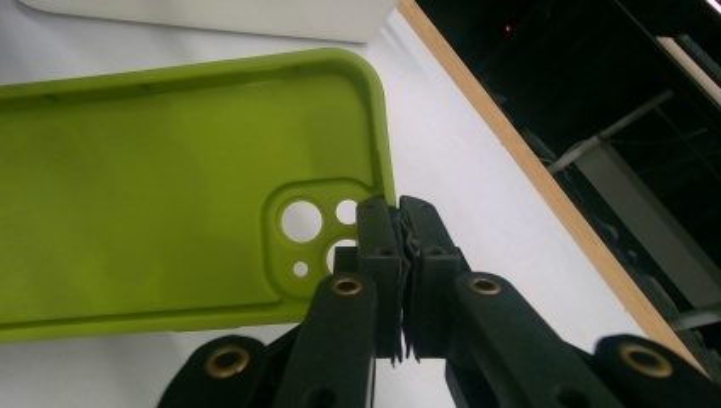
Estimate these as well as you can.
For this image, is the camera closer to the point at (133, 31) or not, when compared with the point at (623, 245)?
yes

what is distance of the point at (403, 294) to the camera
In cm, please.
7.6 cm

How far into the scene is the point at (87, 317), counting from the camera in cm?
9.4 cm

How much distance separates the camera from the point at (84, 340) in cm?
14.3 cm

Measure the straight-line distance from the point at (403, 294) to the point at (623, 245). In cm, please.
219.7 cm

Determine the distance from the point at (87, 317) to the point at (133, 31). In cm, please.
20.5 cm

